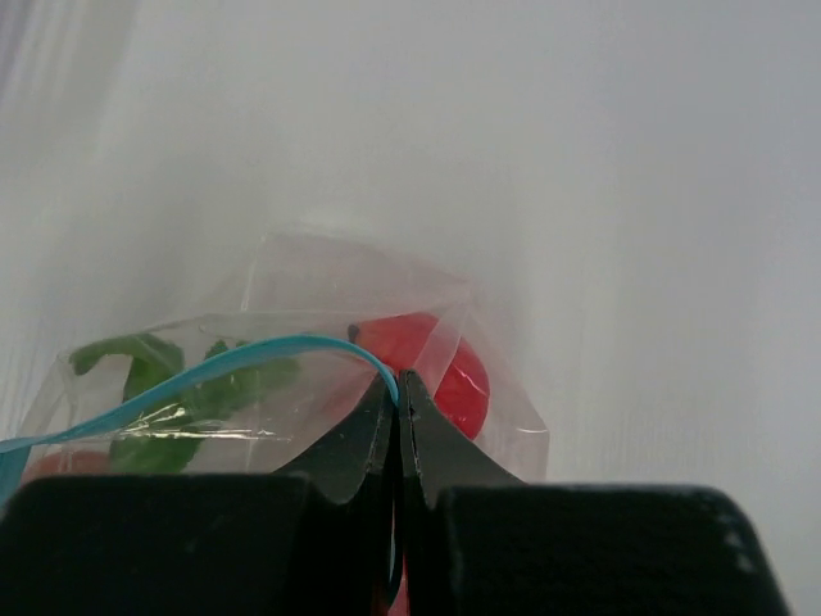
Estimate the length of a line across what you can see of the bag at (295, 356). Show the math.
Real size ≈ 20.8 cm
Edge pixels: (58, 357), (496, 356)
Size in the image = √((496 − 58)² + (357 − 356)²) = 438 px
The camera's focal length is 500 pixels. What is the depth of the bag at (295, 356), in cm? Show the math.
Distance from the camera = focal length × real size ÷ size in the image = 500 × 20.8 ÷ 438 = 23.7 cm
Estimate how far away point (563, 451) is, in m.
0.251
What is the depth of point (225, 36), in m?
0.268
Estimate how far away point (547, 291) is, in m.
0.264
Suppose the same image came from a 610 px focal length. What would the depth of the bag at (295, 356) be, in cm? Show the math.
Distance from the camera = focal length × real size ÷ size in the image = 610 × 20.8 ÷ 438 = 29.0 cm
